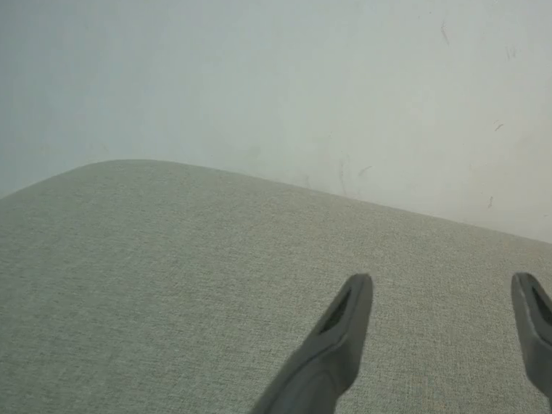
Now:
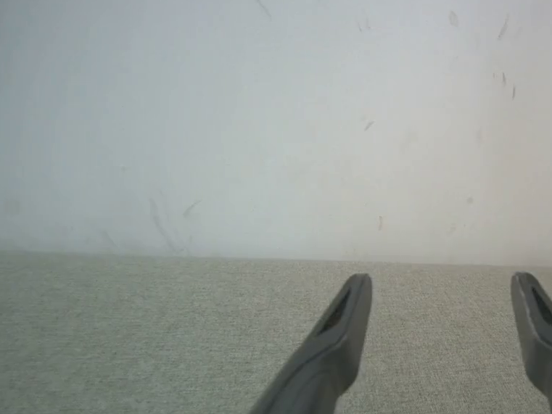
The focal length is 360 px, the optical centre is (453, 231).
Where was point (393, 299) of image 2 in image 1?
[505, 252]
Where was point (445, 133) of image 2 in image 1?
out of view
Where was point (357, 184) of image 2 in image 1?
[481, 169]
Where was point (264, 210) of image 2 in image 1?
[412, 178]
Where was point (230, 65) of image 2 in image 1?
[414, 74]
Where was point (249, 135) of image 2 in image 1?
[415, 124]
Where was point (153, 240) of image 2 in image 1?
[336, 187]
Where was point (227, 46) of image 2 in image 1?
[416, 61]
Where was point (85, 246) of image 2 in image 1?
[293, 183]
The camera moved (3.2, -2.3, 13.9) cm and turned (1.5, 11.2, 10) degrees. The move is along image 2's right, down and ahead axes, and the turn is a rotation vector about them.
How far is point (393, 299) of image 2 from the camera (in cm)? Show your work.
Match in image 1: (505, 252)
Lens distortion: small
Without the rotation = (505, 252) rotated by (-1.5, -11.2, -10) degrees = (438, 258)
Disparity in x = 438 - 393 = 45 px
Pixels from centre = 438 - 453 = -15 px
Depth = (focal length × move right - pixels from centre × move ahead) / disparity = (360 × 3.2 - (-15) × 13.9) / 45 = (1152 - (-208.5)) / 45 = 1360.5 / 45 = 30.2 cm
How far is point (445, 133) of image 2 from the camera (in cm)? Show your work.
Match in image 1: out of view, so can't triangulate
Depth ≈ 44.9 cm
